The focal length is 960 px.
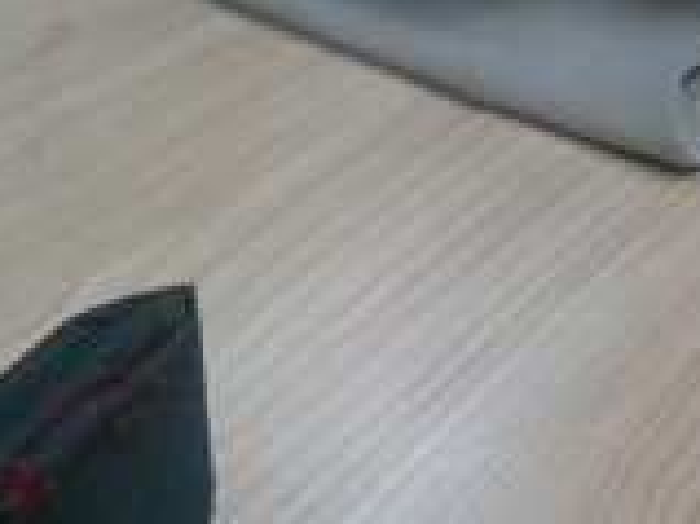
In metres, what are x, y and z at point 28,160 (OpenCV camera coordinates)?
(-0.071, -0.022, 0.230)

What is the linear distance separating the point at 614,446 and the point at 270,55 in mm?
153

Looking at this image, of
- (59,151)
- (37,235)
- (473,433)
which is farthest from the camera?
(59,151)

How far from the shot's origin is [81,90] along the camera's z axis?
0.253m

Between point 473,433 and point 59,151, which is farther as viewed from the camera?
point 59,151

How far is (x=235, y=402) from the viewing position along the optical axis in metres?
0.171

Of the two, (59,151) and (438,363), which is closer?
(438,363)

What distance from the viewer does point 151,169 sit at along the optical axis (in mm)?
227

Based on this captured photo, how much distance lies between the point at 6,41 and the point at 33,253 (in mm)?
93

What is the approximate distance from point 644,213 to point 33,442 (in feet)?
0.540

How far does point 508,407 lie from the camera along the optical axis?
6.60 inches

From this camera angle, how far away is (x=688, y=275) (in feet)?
0.633

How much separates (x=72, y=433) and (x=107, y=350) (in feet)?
0.043

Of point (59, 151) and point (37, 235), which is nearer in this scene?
point (37, 235)

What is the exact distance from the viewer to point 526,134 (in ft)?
0.771

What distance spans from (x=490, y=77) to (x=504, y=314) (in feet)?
0.265

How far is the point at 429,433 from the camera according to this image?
164 millimetres

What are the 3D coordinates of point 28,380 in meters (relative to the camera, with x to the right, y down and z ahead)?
(-0.026, 0.010, 0.083)

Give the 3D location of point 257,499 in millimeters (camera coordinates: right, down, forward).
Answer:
(-14, 38, 155)

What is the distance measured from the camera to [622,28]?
25.2 centimetres

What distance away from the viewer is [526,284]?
0.631 ft

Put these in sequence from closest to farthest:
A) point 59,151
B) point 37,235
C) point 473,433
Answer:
point 473,433 < point 37,235 < point 59,151

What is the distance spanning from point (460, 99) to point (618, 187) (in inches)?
2.03
